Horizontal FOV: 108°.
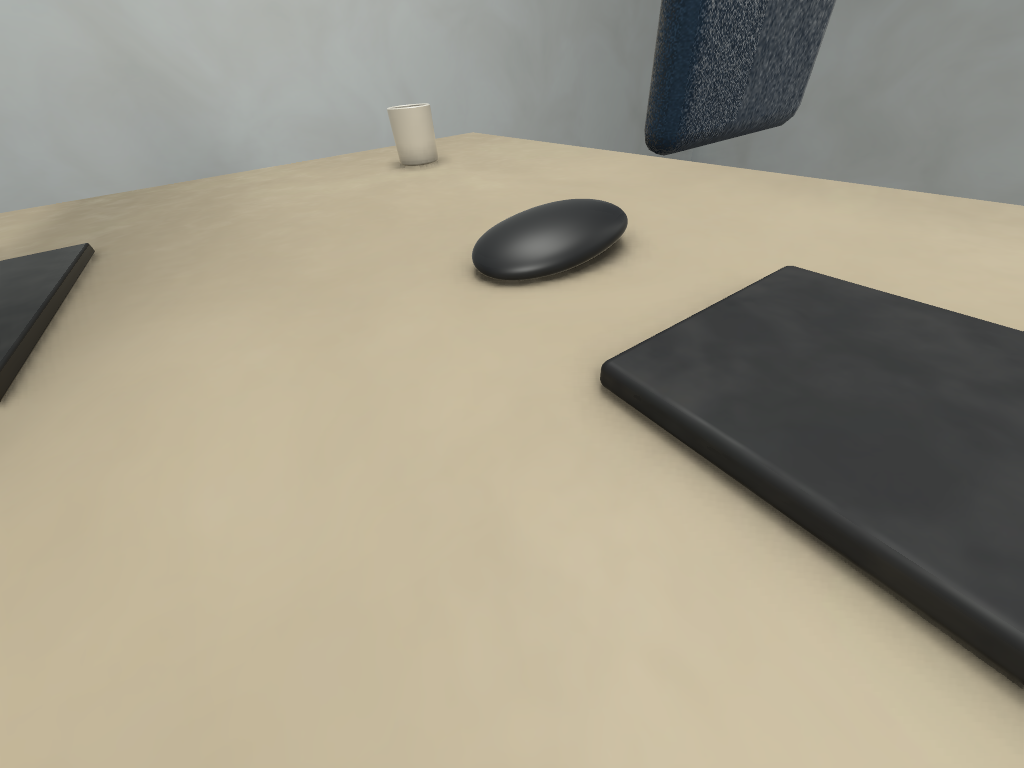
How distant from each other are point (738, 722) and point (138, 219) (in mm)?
884

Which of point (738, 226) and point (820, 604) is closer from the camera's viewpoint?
point (820, 604)

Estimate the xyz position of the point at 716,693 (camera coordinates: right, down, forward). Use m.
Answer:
(0.059, 0.090, 0.108)

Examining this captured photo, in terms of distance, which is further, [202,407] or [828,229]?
[828,229]

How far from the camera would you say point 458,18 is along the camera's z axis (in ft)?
5.63

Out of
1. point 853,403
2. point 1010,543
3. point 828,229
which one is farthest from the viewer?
point 828,229

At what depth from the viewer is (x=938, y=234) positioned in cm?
33.4

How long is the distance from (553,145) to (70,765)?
98.9 centimetres

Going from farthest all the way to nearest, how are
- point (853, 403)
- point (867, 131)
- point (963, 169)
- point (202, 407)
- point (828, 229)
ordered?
point (867, 131) → point (963, 169) → point (828, 229) → point (202, 407) → point (853, 403)

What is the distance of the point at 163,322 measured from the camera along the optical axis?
1.025ft

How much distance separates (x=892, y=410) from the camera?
16.1cm

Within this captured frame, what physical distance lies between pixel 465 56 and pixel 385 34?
0.39 m

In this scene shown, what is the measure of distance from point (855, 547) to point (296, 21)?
2.17 meters

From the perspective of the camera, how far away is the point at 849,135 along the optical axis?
7.448 ft

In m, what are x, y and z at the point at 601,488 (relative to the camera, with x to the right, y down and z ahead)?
(0.039, 0.045, 0.162)

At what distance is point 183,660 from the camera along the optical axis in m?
0.12

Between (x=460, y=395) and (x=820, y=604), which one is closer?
(x=820, y=604)

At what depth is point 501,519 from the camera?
6.09 inches

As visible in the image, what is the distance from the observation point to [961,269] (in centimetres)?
28.4

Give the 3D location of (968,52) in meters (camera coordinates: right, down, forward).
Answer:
(2.211, -1.606, 1.814)

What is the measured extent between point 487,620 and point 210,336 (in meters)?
0.30

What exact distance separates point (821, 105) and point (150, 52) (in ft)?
11.07

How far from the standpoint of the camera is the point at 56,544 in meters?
0.16
